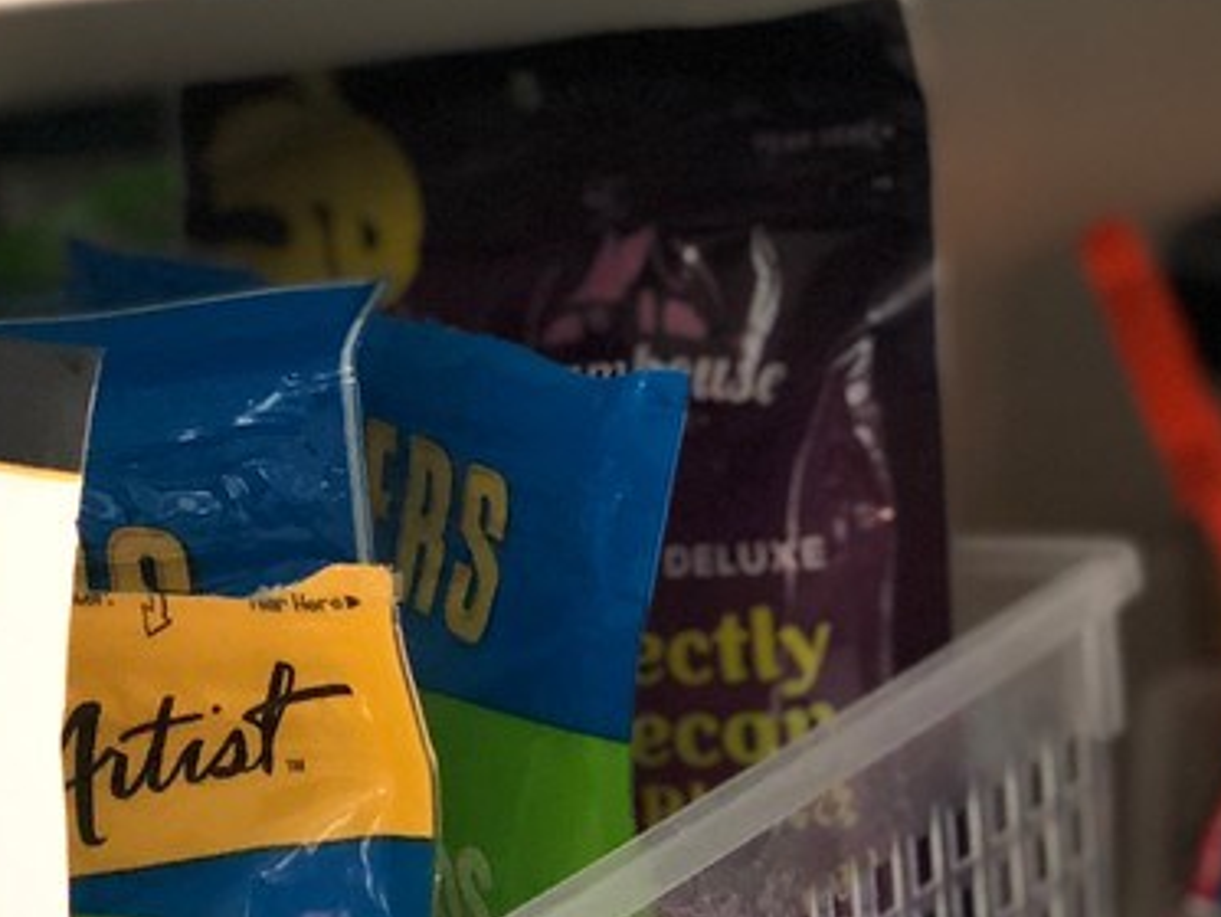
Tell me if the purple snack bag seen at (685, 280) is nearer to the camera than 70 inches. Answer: Yes.
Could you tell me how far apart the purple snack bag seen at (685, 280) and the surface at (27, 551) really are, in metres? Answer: Roughly 0.221 metres.
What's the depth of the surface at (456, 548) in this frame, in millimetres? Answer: Roughly 761 millimetres.
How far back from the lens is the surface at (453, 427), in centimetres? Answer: Roughly 76.2 centimetres.
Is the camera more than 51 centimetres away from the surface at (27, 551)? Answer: Yes.
